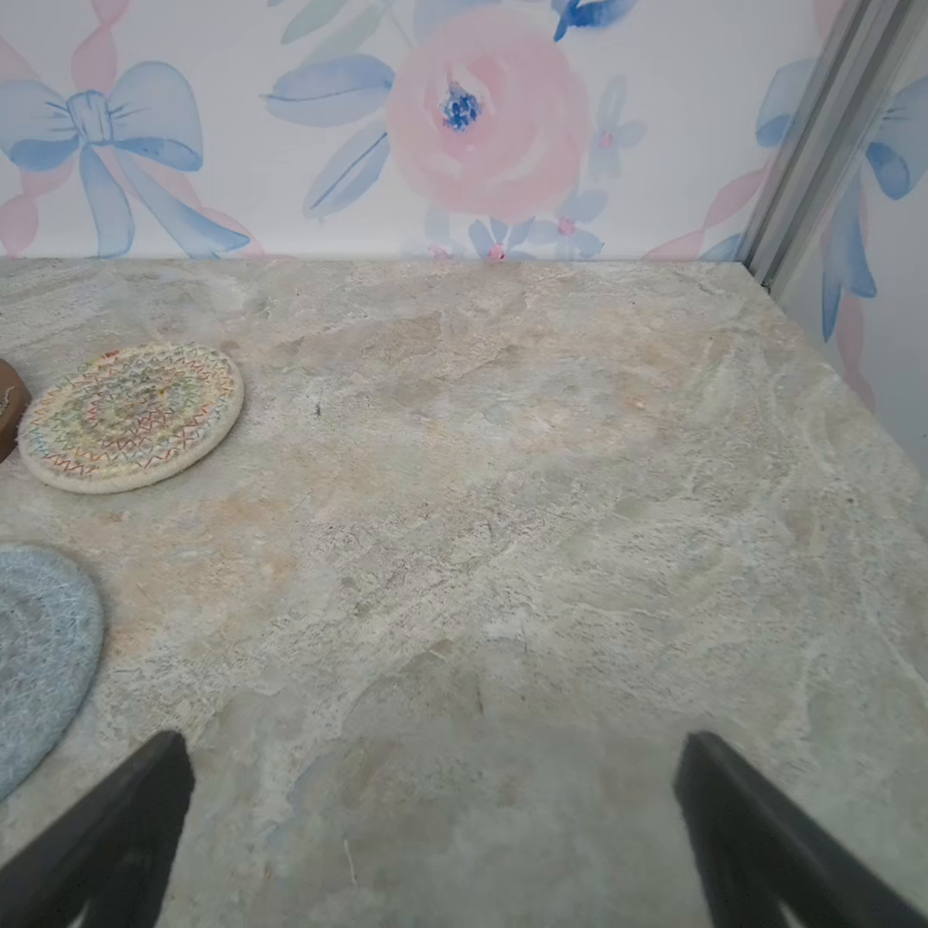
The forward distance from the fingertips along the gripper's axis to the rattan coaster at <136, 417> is 19 cm.
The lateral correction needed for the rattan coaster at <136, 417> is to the left.
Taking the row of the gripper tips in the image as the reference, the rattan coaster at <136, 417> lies above it.
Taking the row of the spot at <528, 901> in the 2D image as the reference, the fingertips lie above it.
